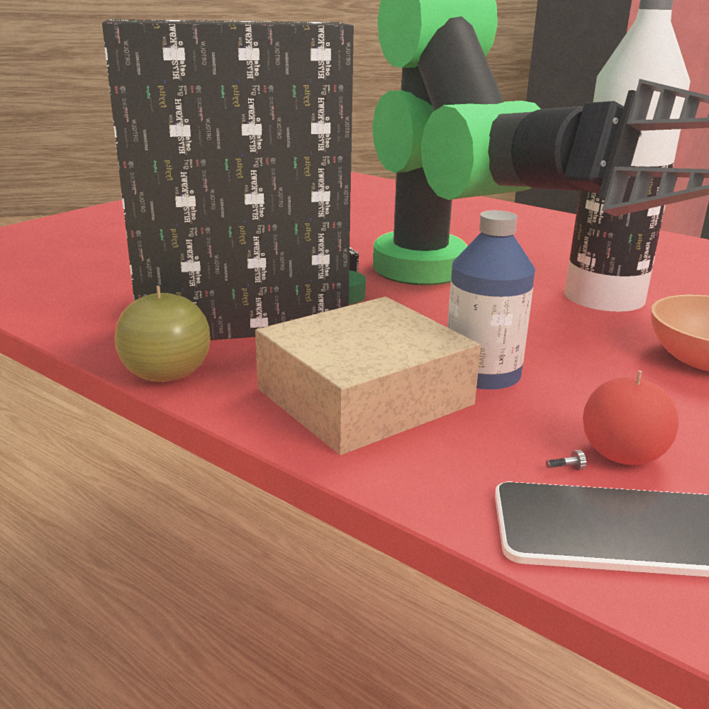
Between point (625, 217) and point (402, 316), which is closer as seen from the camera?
point (402, 316)

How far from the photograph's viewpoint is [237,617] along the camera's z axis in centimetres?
126.7

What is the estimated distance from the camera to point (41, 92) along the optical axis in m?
3.200

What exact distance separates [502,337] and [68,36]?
3.119 metres

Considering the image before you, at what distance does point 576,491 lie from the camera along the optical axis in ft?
1.658

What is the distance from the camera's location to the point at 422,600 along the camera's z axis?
1.312 meters

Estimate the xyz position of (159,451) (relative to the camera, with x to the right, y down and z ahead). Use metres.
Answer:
(-0.442, 0.220, 1.710)

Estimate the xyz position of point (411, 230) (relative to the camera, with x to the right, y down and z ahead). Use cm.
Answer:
(6.6, -14.2, 87.0)

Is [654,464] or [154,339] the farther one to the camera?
[154,339]

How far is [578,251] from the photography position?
817 mm

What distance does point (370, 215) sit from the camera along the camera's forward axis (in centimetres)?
113.6

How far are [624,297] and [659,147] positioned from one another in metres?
0.158

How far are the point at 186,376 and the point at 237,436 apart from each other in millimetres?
99

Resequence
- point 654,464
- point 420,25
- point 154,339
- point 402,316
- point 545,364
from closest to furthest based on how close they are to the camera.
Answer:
point 654,464 < point 154,339 < point 402,316 < point 545,364 < point 420,25

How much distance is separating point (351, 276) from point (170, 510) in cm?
87.4

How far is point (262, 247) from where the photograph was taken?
2.292ft

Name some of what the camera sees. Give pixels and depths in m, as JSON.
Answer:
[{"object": "box", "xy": [235, 164], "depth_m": 0.661}]

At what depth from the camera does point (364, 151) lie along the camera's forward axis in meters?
3.706
